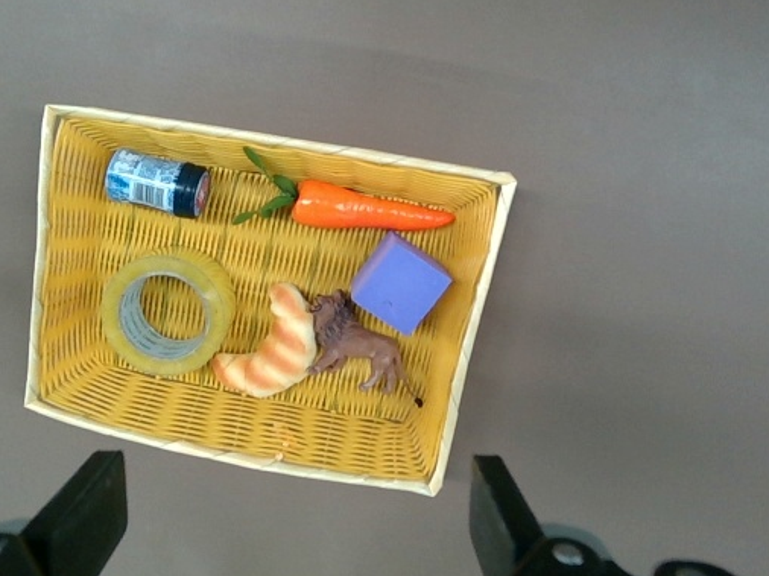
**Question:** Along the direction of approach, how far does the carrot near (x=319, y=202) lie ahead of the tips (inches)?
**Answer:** 13.9 inches

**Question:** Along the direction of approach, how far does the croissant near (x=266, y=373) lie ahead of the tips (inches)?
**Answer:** 14.5 inches

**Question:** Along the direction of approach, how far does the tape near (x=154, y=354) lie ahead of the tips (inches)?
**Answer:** 14.5 inches

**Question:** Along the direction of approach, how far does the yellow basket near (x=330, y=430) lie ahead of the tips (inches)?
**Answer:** 15.1 inches

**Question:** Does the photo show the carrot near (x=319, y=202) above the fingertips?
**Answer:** yes

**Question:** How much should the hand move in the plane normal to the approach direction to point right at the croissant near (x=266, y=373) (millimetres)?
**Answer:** left 56 millimetres, then down 92 millimetres

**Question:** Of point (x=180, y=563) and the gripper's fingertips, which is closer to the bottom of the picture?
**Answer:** point (x=180, y=563)

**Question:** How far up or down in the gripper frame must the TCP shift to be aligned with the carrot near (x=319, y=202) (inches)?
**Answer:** up 2.5 inches

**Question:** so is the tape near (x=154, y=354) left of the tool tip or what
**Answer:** yes

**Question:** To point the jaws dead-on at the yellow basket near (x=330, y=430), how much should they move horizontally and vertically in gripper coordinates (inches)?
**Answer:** right 0.1 inches, then down 6.1 inches

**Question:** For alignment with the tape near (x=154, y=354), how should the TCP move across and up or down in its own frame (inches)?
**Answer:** left 6.2 inches, then down 2.9 inches

